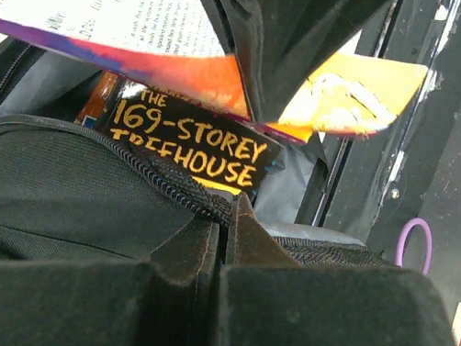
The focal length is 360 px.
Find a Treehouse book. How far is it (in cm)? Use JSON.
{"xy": [192, 146], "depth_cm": 27.0}
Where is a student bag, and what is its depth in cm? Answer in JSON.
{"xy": [59, 196], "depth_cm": 17.7}
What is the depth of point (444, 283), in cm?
47.8
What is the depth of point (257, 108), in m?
0.150
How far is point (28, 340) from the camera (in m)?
0.030
